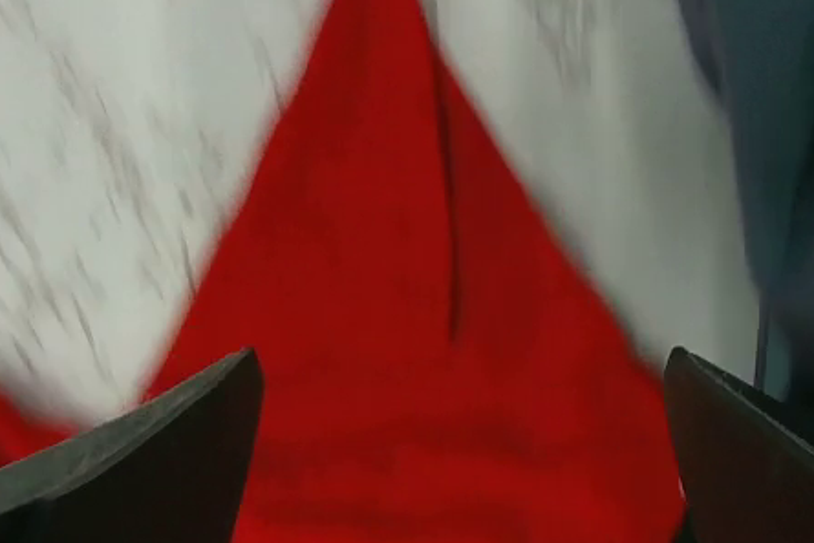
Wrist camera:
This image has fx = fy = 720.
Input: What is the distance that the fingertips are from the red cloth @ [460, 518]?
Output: approx 14.2 cm
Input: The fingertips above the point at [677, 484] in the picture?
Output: yes
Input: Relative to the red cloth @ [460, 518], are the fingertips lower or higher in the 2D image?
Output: higher
